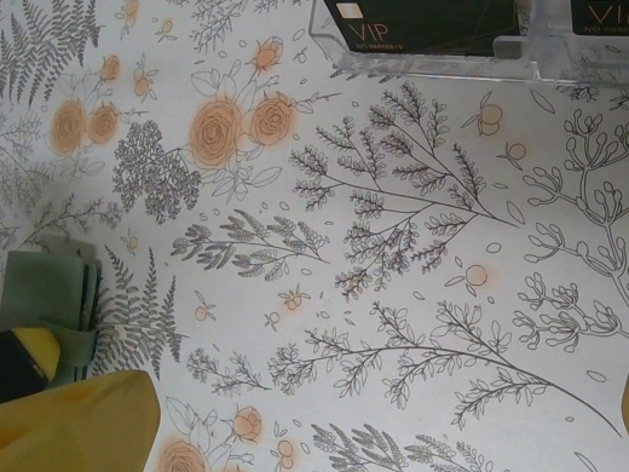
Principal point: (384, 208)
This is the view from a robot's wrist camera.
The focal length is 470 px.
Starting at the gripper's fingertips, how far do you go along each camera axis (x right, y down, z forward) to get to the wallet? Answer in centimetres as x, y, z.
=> (-22.4, 2.5, 21.7)
